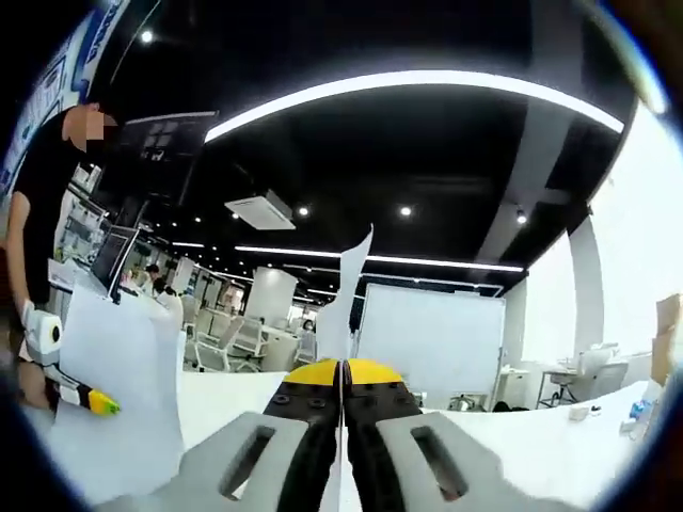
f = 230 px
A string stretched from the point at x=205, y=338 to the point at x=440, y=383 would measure 2834 millimetres.
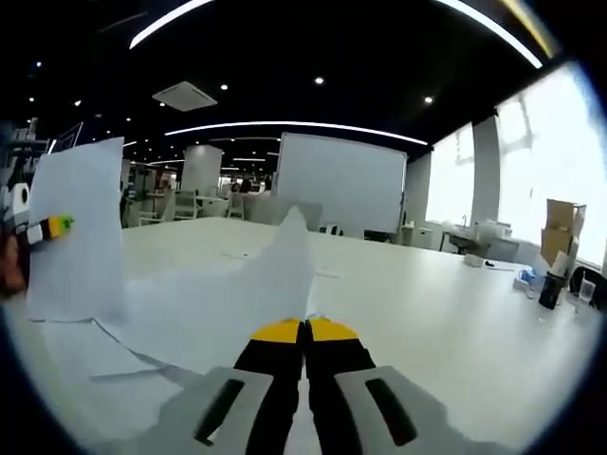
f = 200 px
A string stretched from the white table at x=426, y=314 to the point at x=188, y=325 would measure 371 millimetres.
